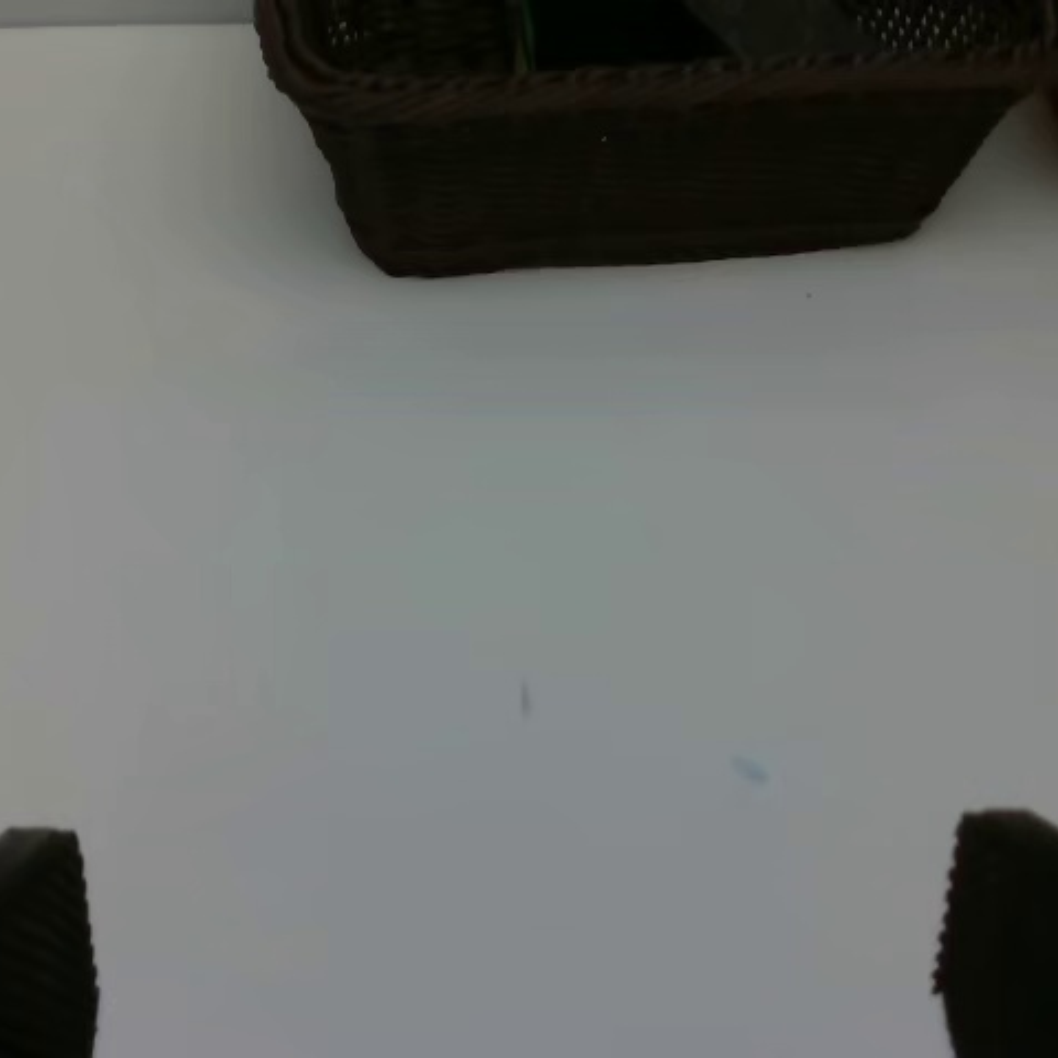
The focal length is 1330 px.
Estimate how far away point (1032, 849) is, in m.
0.11
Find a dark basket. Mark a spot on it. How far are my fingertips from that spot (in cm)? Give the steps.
Where the fingertips would meet: pixel (518, 863), depth ≈ 12.4 cm
Dark basket: pixel (649, 133), depth ≈ 47.5 cm
Forward = object depth − fingertip depth = 47.5 − 12.4 = 35.1 cm
Right of the fingertips ≈ 5.6 cm
Down from the fingertips ≈ -17.3 cm
Total distance = √(forward² + right² + down²) = √(35.1² + 5.6² + (-17.3)²) = 39.5 cm
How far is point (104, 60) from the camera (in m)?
0.61
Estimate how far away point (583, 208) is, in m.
0.51
